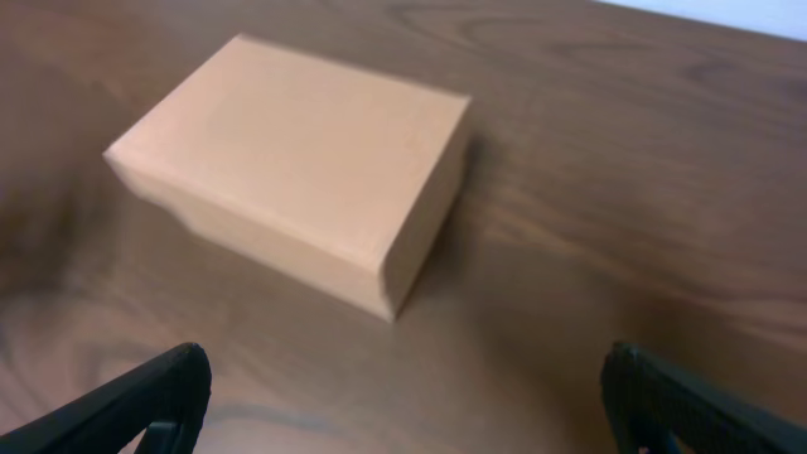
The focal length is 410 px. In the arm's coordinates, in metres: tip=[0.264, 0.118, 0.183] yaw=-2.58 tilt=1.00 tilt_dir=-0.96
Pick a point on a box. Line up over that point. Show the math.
Box: at (295, 151)
Spot straight below the gripper: (422, 443)
Offset right in the image: about -0.072 m
Offset up in the image: about 0.150 m
Image right, in the arm's axes = (cos(yaw), sin(yaw)) = (cos(-2.58), sin(-2.58)) = (-0.846, -0.533)
Image up, in the arm's axes = (-sin(yaw), cos(yaw)) = (0.533, -0.846)
Move = offset right * image right + offset up * image up = -0.072 * (-0.846, -0.533) + 0.150 * (0.533, -0.846) = (0.141, -0.089) m
New position = tip + move = (0.264, 0.118) + (0.141, -0.089) = (0.405, 0.029) m
Distance to move = sqrt(0.141^2 + (-0.089)^2) = 0.167 m
Already lined up (within 0.02 m)? 0.167 >= 0.02, so no
